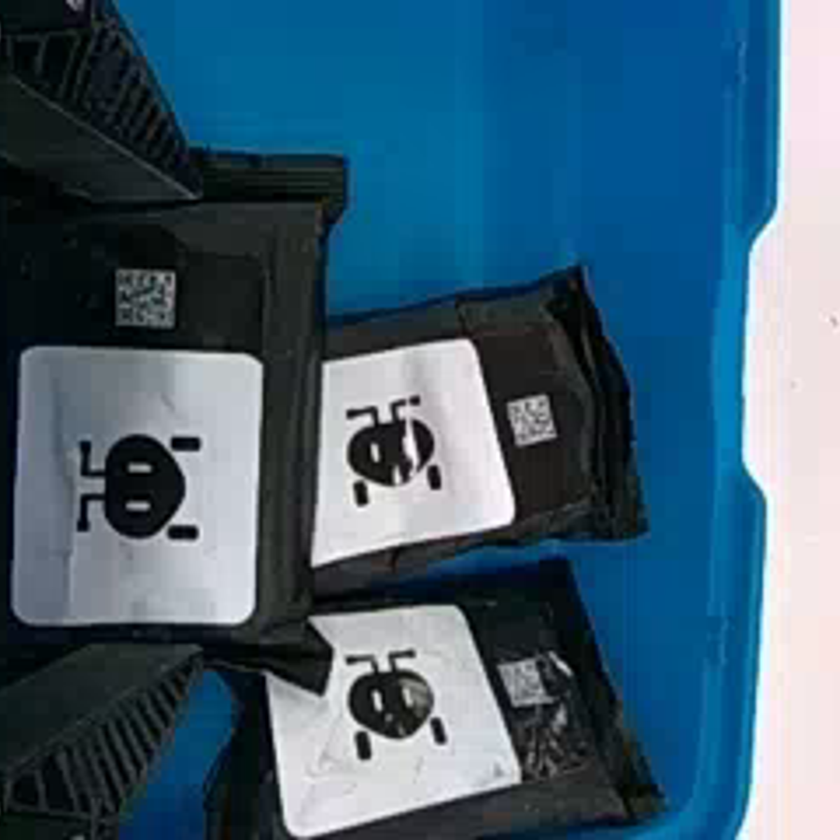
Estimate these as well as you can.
The width of the white label near x=141, y=418 is 0.055 m.
